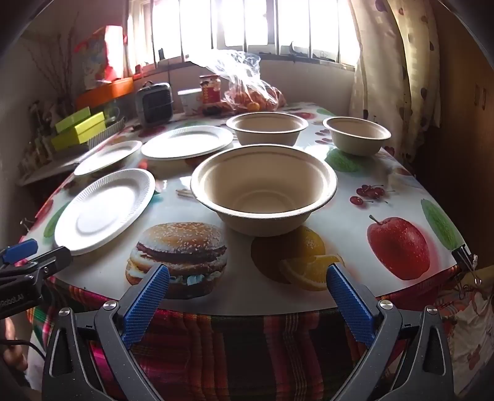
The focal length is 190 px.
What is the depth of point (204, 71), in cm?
65.9
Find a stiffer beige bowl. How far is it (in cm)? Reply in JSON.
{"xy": [264, 190], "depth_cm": 21.9}
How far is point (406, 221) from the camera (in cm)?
16.7
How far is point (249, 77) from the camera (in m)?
0.532
